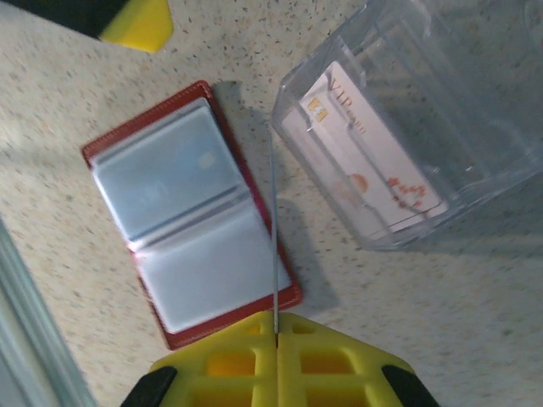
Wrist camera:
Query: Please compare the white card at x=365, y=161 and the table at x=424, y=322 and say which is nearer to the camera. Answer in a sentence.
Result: Of the two, the white card at x=365, y=161 and the table at x=424, y=322, the one nearest the camera is the white card.
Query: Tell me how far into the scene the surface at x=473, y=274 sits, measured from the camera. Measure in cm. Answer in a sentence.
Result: In this image, the depth of the surface at x=473, y=274 is roughly 19.8 centimetres.
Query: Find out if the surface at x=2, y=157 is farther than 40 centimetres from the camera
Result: no
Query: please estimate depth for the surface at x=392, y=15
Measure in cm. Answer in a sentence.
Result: The distance between the lens and the surface at x=392, y=15 is 19.4 centimetres.
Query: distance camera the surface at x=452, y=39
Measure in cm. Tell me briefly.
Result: The depth of the surface at x=452, y=39 is 18.9 centimetres.
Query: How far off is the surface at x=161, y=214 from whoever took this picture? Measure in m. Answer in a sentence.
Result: In camera coordinates, the surface at x=161, y=214 has a depth of 0.221 metres.
